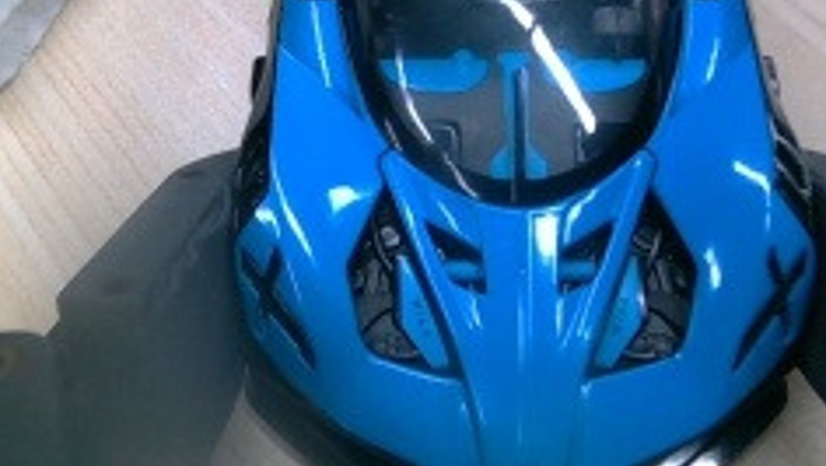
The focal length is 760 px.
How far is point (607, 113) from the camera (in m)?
0.090
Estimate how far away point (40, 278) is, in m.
0.107
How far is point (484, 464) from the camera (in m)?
0.079
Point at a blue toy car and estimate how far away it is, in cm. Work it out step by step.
Position in the image: (523, 264)
Edge pixels: (250, 129), (785, 129)
Span in pixels = 785 - 250 = 535 px
Real span ≈ 5.8 cm
Depth = focal length · real span / span in pixels = 760 · 5.8 / 535 = 8.2 cm
